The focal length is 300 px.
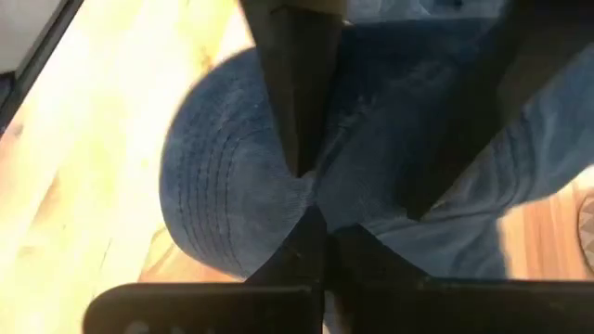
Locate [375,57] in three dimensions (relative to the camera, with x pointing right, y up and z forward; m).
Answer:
(0.026, 0.036, 0.097)

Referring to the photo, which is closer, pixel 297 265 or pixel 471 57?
pixel 297 265

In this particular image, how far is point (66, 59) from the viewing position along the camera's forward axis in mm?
285

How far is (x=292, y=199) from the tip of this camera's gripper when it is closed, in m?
0.01

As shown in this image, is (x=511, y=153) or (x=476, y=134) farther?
(x=511, y=153)

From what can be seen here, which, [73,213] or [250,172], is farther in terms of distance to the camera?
[73,213]

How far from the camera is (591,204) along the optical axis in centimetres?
25.2

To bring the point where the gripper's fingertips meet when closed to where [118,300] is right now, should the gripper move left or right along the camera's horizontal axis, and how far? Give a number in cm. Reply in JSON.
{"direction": "left", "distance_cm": 3.1}

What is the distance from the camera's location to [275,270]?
0.06 meters

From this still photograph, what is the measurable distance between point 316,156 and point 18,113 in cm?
29.8

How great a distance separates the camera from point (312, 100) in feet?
0.30

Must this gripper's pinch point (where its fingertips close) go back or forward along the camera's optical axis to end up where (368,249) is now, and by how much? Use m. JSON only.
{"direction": "back", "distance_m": 0.036}

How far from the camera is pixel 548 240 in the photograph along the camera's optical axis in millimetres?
251

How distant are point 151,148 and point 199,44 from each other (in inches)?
4.71

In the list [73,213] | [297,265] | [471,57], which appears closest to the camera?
[297,265]

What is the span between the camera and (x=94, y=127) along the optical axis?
0.857 ft

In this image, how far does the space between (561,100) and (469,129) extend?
45mm

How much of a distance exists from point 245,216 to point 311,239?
5.0 centimetres

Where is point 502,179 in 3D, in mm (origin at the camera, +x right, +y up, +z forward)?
(67, -4, 97)

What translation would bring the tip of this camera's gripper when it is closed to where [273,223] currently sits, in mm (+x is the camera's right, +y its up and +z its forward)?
(-19, -3, 7)

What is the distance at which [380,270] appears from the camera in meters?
0.06

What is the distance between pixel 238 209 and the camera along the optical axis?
0.12m

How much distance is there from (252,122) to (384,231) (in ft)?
0.20

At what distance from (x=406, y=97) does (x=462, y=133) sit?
28mm

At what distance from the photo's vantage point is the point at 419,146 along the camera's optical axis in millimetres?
94

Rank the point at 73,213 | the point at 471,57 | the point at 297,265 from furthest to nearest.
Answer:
the point at 73,213 > the point at 471,57 > the point at 297,265

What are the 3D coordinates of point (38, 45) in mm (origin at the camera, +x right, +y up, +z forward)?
(-250, 119, 288)
